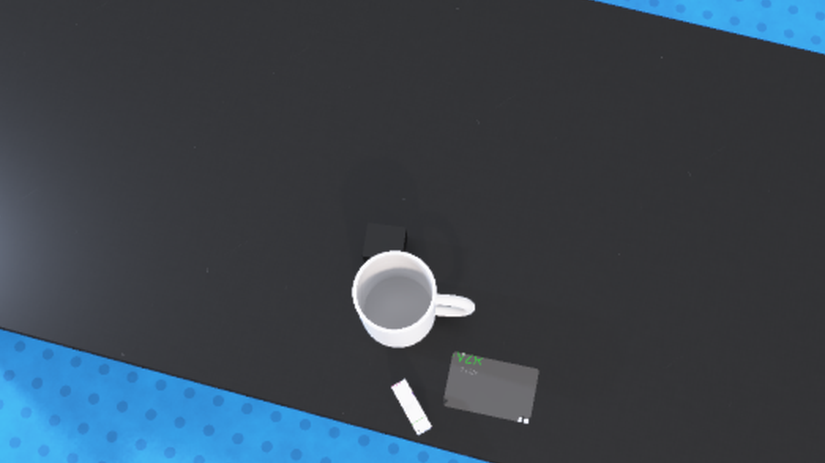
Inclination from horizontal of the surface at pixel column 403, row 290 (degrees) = 0
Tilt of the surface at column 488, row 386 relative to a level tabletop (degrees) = 0
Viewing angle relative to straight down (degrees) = 16
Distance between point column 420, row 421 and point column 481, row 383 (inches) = 3.1
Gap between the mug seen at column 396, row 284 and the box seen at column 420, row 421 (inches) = 1.4
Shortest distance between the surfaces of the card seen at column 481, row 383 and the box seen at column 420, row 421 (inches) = 0.8
